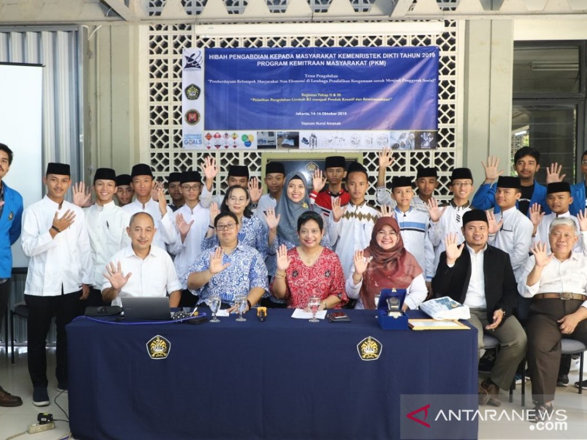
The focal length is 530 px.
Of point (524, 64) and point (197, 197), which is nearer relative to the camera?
point (197, 197)

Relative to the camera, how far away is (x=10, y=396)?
11.4 ft

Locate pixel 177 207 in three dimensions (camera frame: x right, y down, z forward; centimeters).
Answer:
(-99, -11, 456)

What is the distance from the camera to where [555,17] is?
489 cm

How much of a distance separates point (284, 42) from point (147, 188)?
78.6 inches

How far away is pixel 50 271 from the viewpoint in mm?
3467

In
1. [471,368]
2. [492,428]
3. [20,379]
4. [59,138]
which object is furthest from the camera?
[59,138]

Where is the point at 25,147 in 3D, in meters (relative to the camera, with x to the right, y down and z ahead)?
(-2.27, -0.62, 4.50)

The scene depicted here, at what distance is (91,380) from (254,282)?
108cm

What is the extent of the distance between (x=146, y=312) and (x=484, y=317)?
7.12 ft

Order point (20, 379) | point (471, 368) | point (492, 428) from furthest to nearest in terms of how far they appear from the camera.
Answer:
1. point (20, 379)
2. point (492, 428)
3. point (471, 368)

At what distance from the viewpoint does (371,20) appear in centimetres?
498

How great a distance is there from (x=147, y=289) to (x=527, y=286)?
95.5 inches

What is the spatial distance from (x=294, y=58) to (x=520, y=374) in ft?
11.0

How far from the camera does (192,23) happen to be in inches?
200

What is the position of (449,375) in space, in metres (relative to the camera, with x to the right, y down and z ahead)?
(0.77, 0.77, 2.64)

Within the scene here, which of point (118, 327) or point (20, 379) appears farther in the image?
point (20, 379)

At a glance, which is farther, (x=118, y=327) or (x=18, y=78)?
(x=18, y=78)

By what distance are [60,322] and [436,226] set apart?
2.83m

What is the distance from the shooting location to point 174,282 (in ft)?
11.2

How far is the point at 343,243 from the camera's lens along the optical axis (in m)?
3.97

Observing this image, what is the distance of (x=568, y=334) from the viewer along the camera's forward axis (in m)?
3.47

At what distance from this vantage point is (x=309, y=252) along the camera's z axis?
339cm
